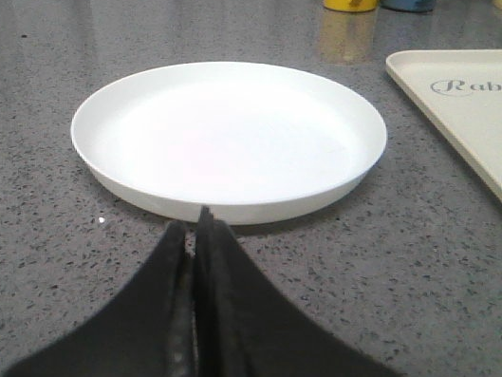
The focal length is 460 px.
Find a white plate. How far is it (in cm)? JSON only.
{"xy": [229, 140], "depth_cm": 29.2}
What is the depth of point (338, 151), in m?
0.27
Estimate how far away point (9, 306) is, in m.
0.18
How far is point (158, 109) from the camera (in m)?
0.33
